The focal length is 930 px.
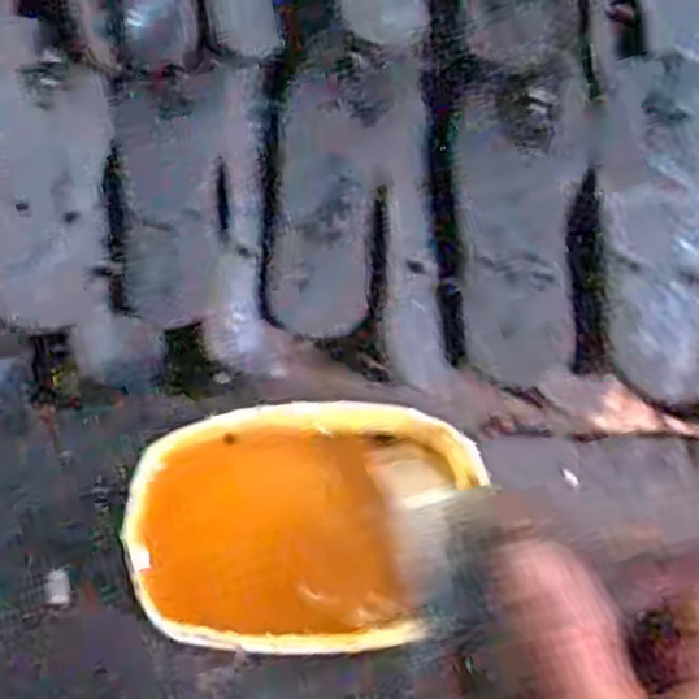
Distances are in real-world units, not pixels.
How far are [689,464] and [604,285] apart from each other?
126mm

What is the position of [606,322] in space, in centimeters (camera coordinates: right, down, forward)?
(16.7, -2.2, 66.2)

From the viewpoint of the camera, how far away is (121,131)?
2.112 ft

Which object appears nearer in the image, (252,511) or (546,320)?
(252,511)

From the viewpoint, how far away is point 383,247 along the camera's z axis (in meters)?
0.657

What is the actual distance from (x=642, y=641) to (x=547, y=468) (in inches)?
12.01

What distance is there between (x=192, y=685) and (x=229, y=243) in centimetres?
27.6

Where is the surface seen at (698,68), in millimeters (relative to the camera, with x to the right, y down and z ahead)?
(261, -215, 730)

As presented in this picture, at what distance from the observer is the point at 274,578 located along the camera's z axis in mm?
557

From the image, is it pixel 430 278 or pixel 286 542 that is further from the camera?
pixel 430 278

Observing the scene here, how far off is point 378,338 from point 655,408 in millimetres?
184

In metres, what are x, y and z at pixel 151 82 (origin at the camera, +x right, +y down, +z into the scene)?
(-0.145, -0.196, 0.655)

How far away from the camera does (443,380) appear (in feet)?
2.159

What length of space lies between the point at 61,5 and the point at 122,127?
0.367ft

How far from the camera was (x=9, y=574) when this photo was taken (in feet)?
1.943

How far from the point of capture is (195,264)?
0.640 metres

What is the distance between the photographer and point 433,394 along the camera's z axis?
0.655 meters

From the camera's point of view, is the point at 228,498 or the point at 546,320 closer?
the point at 228,498

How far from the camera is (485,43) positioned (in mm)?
691

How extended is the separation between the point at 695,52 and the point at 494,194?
207mm

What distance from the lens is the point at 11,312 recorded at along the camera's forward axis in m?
0.605
